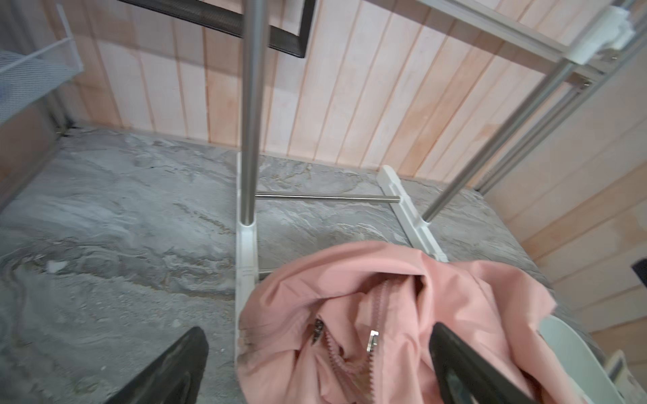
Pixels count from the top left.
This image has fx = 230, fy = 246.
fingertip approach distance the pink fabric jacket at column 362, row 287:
4 inches.
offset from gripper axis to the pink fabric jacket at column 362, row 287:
Right by 2 inches / down by 3 inches.
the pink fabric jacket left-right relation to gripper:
Right.
